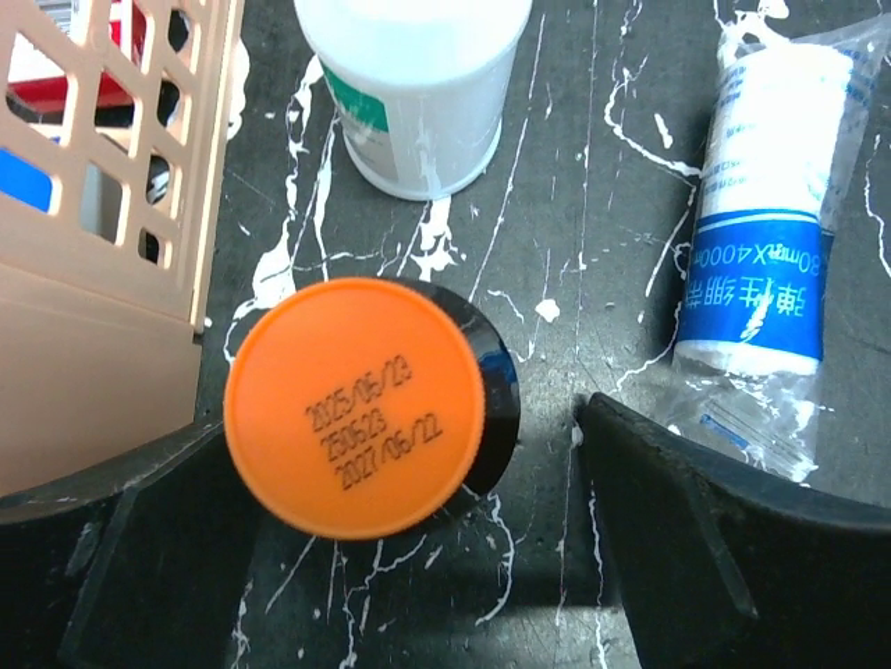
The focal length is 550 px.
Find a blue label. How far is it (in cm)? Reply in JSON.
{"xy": [756, 278], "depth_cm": 12.9}
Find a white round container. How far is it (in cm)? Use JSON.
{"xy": [415, 68], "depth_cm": 9.9}
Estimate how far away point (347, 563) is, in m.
0.151
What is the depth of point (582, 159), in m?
0.162
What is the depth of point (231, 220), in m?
0.163
